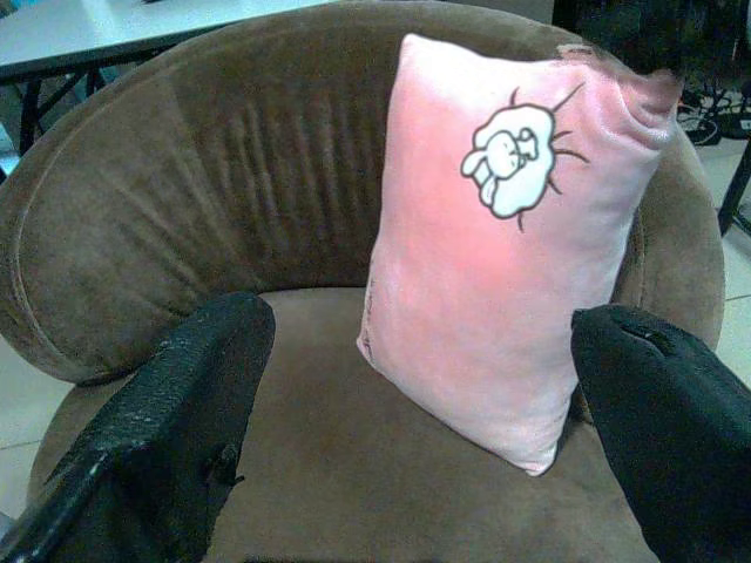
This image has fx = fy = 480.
The span of the pink pillow near x=520, y=167 along its longest direction is 359 millimeters.
The pink pillow near x=520, y=167 measures 241 millimeters across.
